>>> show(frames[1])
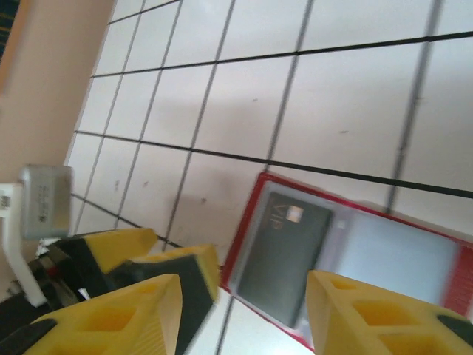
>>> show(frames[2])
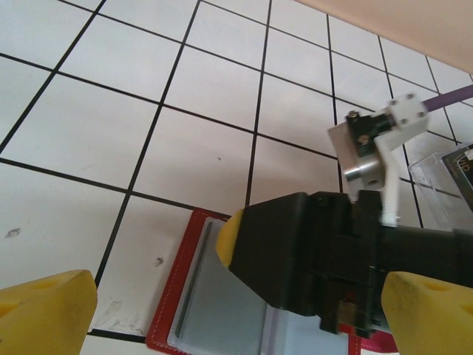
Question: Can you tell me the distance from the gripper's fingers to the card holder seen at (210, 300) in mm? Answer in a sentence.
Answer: The gap is 127 mm.

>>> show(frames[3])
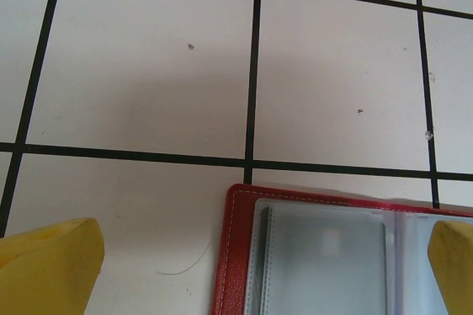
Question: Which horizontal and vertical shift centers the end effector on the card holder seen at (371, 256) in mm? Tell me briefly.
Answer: Approximately 51 mm right and 59 mm down.

